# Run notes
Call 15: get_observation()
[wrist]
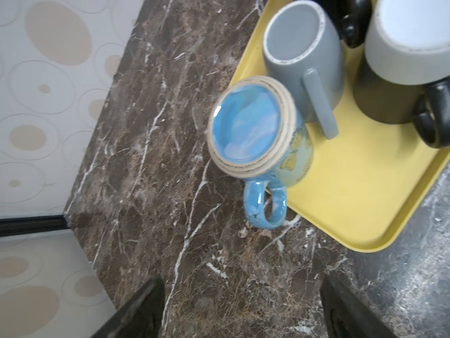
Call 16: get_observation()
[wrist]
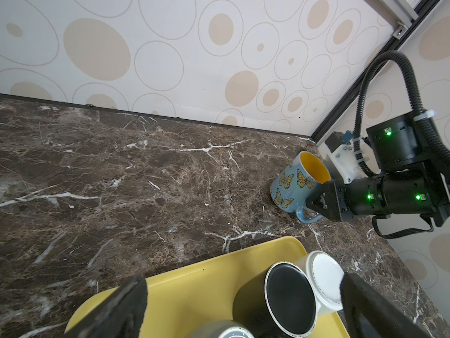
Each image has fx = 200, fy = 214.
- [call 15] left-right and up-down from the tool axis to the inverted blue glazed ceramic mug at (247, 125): right 0.4 cm and up 4.9 cm
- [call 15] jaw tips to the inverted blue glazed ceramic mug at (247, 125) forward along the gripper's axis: 9.9 cm
